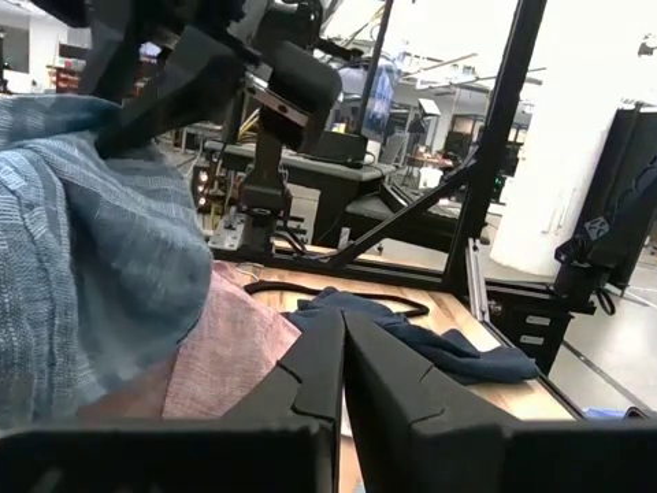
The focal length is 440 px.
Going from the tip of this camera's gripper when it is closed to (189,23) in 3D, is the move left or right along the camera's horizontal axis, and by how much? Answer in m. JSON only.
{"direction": "left", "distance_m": 0.073}

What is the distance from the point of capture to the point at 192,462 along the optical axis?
3.5 cm

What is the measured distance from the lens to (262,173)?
0.715m

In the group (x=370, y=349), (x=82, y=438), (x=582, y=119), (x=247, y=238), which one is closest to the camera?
(x=82, y=438)

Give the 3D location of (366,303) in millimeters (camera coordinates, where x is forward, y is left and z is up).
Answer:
(642, -53, -82)

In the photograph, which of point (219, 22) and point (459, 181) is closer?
point (219, 22)

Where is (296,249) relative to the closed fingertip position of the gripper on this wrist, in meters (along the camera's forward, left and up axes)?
(0.708, 0.064, 0.014)

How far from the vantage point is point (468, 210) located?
0.794m

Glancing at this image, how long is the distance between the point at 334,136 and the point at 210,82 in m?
1.261

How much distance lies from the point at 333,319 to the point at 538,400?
531 mm

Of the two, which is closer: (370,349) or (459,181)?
(370,349)

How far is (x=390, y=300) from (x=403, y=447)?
27.15 inches

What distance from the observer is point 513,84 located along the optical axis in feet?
2.355

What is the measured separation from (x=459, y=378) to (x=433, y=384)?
1.673 feet

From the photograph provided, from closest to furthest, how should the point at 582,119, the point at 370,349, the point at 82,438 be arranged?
the point at 82,438 < the point at 370,349 < the point at 582,119

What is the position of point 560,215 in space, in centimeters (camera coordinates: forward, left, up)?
(346.3, -175.4, 23.3)

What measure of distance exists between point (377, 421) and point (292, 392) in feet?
0.062

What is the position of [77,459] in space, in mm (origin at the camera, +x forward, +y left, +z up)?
(34, 20, -17)

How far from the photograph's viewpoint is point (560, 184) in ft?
11.183

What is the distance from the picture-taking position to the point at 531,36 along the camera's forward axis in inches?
27.28

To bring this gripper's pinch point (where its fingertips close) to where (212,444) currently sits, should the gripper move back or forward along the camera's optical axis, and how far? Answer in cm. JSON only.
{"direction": "back", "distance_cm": 7.6}

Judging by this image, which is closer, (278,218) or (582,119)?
(278,218)

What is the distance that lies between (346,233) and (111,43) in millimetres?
1089

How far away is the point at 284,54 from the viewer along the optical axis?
22.7 centimetres

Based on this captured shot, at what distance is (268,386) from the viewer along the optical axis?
6.7cm

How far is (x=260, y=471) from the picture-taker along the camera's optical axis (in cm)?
3.5

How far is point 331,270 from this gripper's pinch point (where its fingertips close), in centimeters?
68.9
